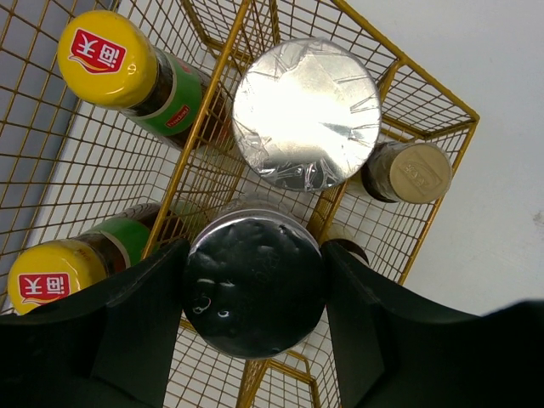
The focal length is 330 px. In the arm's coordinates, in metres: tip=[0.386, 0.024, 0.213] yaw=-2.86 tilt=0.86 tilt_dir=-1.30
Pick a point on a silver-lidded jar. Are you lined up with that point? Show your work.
Silver-lidded jar: pixel (256, 285)
Spot straight below the gripper: (256, 246)
Error right in the image ≈ 0.000 m
Error up in the image ≈ -0.009 m
Image right, in the arm's axes = (cos(yaw), sin(yaw)) = (cos(-2.86), sin(-2.86)) = (-0.961, -0.278)
Image up, in the arm's axes = (-sin(yaw), cos(yaw)) = (0.278, -0.961)
Move = error right · image right + error up · image up = 0.000 · (-0.961, -0.278) + (-0.009) · (0.278, -0.961) = (-0.003, 0.009) m
Target = tip + move = (0.386, 0.024) + (-0.003, 0.009) = (0.383, 0.033) m
Distance to move = √((-0.003)² + 0.009²) = 0.009 m
Lined up (within 0.02 m)? 0.009 < 0.02, so yes
